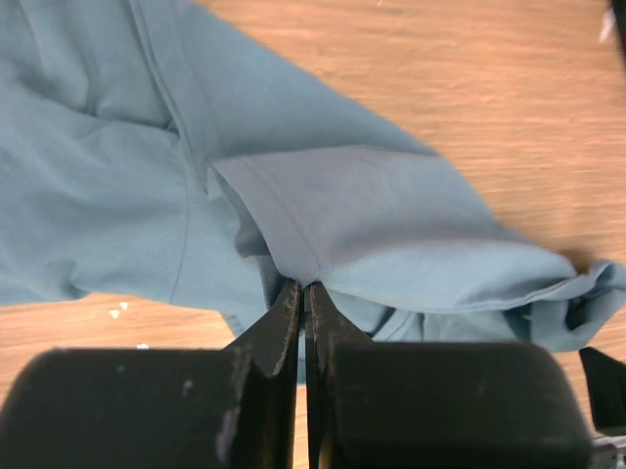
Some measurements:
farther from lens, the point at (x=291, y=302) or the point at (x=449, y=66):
the point at (x=449, y=66)
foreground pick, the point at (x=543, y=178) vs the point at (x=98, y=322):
the point at (x=98, y=322)
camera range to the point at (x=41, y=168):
27.9 centimeters
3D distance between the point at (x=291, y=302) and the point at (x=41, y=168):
26.5 centimeters
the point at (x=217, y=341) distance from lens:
34.7 centimeters
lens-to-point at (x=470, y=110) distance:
35.7 centimeters
